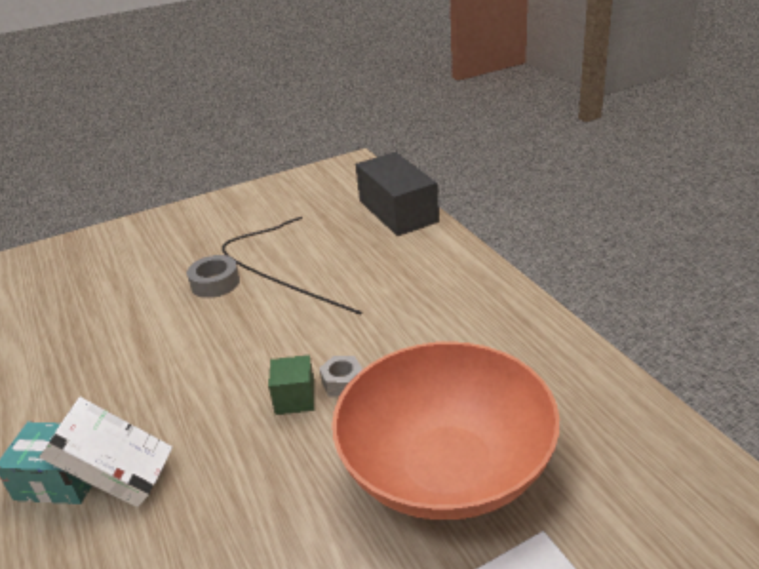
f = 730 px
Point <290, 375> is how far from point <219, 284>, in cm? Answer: 18.6 centimeters.
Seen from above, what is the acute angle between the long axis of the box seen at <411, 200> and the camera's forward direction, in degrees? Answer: 23 degrees.
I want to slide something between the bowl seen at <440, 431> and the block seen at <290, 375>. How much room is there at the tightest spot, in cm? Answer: 4.4 centimeters.
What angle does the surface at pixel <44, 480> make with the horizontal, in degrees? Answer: 90 degrees.
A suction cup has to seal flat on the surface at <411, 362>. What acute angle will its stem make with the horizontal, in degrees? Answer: 20 degrees.
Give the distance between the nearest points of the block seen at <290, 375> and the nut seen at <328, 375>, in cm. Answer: 0.5 centimeters.
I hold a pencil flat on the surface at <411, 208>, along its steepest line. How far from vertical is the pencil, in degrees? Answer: 0 degrees.
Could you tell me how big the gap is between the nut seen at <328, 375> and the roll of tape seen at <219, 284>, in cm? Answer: 17.1 centimeters.
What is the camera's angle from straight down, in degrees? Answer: 55 degrees.
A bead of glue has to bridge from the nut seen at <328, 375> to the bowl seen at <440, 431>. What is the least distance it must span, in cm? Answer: 3.6 centimeters.
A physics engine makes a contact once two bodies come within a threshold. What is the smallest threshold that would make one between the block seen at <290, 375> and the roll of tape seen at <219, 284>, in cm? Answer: 15.7 centimeters.
